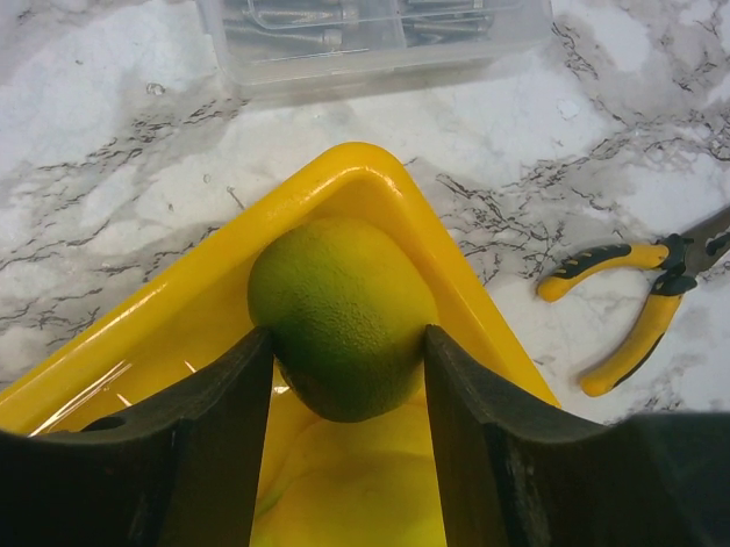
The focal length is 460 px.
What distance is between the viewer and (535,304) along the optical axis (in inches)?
9.56

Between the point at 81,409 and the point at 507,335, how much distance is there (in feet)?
0.55

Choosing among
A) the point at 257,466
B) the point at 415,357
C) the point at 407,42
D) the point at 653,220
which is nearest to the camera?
the point at 257,466

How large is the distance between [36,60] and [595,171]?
0.866 feet

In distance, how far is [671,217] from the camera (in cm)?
26.9

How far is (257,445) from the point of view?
0.12m

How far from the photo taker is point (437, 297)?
16.5 centimetres

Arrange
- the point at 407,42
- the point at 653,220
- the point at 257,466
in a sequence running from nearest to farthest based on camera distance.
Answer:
the point at 257,466 → the point at 407,42 → the point at 653,220

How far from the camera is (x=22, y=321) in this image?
0.17 m

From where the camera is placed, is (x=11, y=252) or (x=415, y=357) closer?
(x=415, y=357)

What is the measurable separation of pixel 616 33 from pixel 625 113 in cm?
4.4

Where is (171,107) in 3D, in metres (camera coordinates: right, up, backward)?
(-0.078, 0.067, -0.185)

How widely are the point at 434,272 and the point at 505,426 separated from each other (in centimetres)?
9.2

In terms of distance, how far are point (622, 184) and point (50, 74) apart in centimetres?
27.9

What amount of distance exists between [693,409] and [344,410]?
261mm

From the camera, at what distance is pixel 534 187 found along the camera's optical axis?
23.9 cm

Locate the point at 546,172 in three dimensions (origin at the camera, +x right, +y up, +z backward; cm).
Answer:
(9.6, 5.4, -24.0)

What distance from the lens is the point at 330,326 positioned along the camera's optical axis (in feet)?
0.44

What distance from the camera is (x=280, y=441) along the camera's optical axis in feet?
0.66

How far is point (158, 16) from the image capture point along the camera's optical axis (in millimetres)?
182

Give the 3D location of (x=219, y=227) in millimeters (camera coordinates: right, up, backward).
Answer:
(-61, 20, -193)

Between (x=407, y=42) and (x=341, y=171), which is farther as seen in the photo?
(x=407, y=42)
